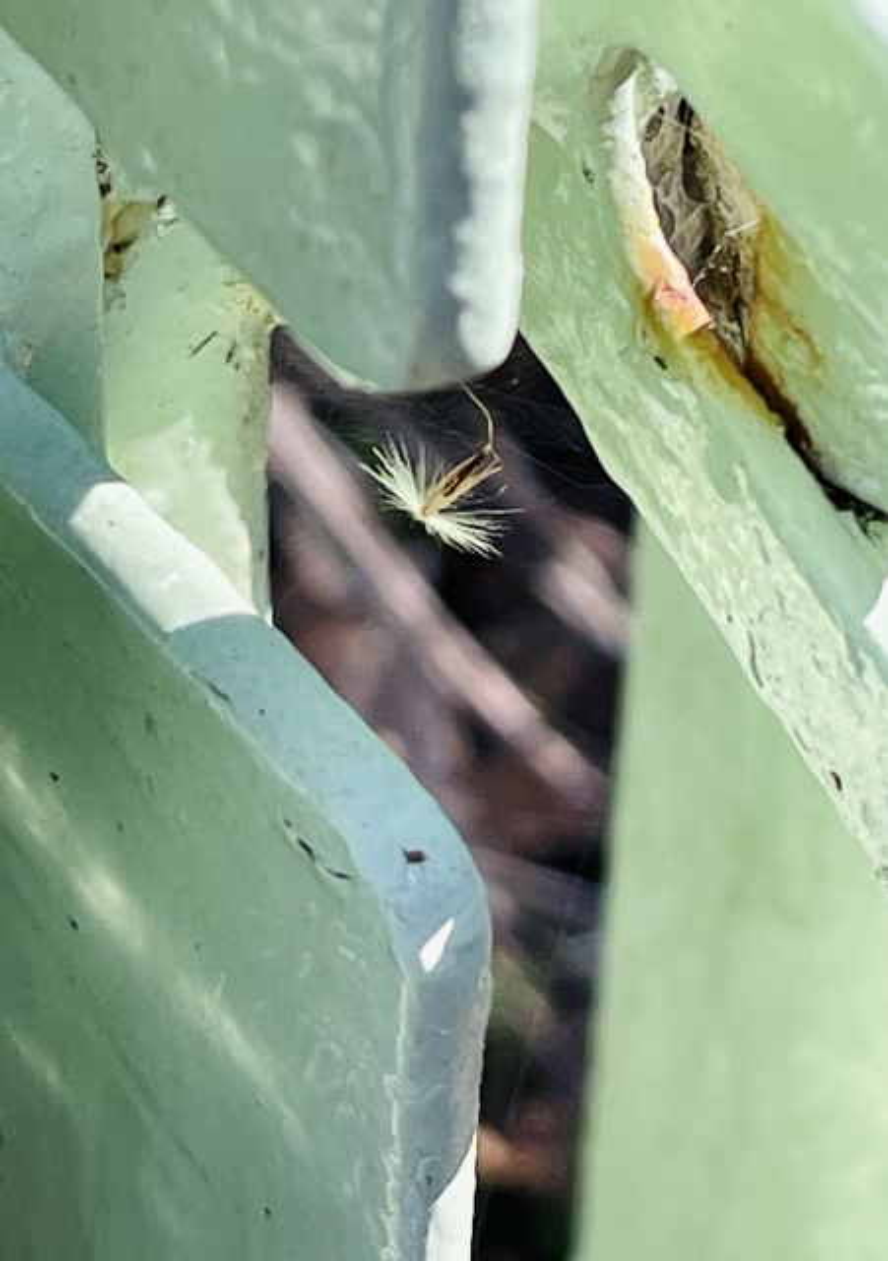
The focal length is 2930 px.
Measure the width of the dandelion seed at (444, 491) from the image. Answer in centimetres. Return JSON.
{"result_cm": 1.1}
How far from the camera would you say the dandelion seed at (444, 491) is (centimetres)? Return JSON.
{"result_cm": 25.1}
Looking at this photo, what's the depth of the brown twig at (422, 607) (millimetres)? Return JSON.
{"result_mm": 267}
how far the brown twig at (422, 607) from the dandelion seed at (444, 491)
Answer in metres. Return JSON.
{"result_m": 0.019}
